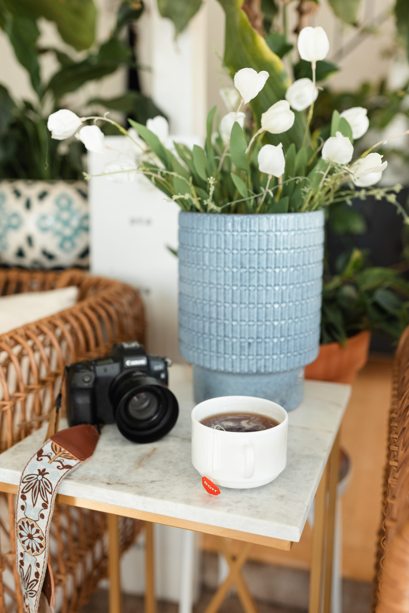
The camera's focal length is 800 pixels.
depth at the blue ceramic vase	34 in
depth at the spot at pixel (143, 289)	49 in
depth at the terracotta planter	43 in
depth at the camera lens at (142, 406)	34 in
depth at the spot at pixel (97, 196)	48 in
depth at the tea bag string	30 in
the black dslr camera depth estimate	33 in
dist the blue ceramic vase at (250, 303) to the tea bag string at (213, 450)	7 in
